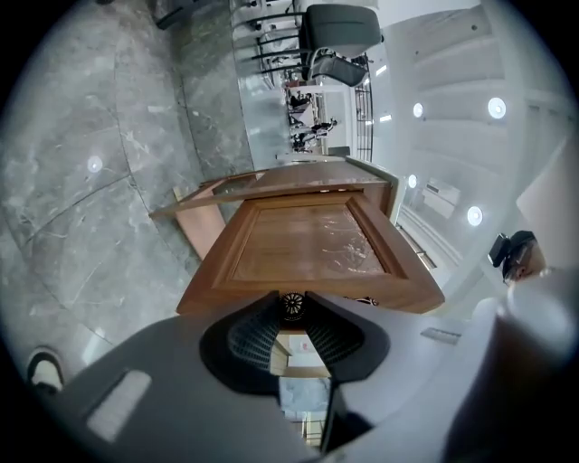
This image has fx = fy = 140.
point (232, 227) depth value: 0.204 metres
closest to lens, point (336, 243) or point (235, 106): point (336, 243)
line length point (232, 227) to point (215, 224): 0.431 metres
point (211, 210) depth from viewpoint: 0.533 metres
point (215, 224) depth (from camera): 0.563 metres
